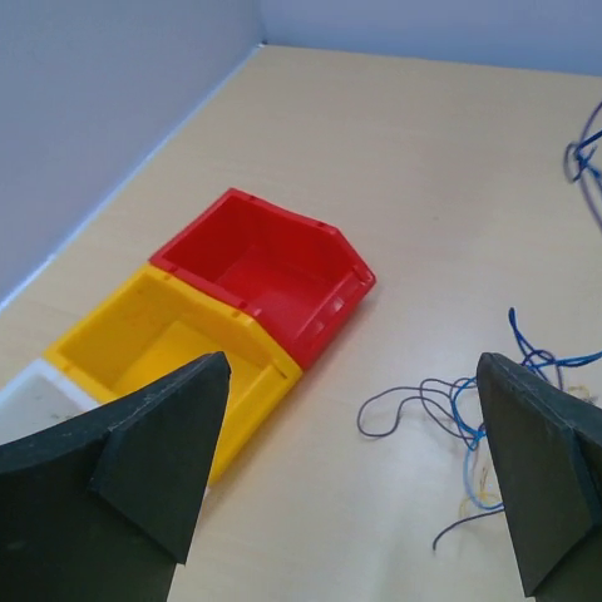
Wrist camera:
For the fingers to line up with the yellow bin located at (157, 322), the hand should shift 209 mm left.
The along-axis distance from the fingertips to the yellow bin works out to 219 mm.
